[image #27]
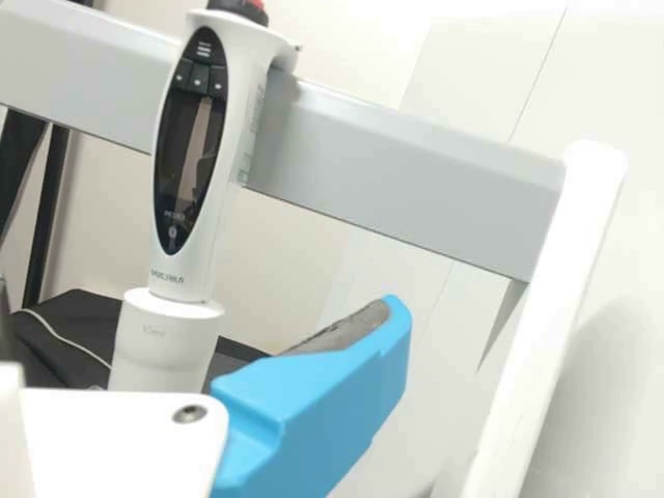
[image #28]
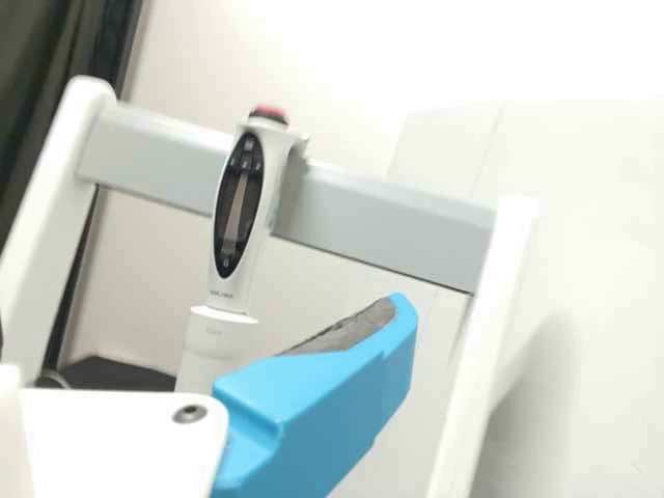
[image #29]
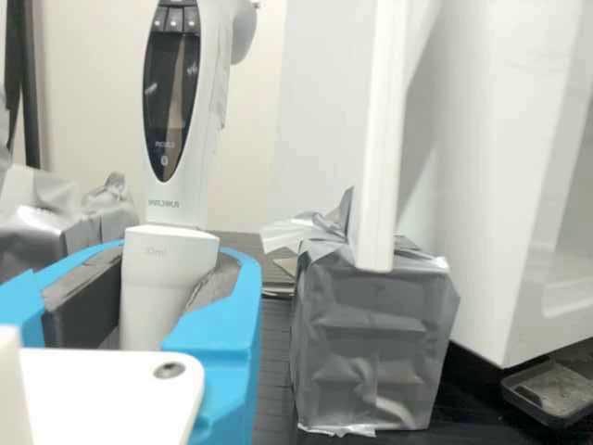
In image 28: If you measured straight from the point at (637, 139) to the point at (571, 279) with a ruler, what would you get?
9.2 centimeters

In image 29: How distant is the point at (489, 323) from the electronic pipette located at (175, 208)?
24.1 centimeters

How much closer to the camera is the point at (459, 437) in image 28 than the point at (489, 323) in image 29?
3.8 centimeters

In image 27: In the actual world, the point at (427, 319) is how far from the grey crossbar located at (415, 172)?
18.3 centimeters

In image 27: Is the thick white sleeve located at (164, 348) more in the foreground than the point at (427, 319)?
Yes

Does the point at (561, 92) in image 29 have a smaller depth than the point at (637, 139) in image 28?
Yes

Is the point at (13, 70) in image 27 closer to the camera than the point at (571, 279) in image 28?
Yes

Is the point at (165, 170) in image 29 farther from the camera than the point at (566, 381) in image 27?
No

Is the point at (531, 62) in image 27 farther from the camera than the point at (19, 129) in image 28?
No

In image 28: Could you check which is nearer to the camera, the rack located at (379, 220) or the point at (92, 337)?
The rack located at (379, 220)

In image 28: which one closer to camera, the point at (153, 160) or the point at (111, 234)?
The point at (153, 160)

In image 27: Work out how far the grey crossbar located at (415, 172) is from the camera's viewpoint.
18.6 centimeters

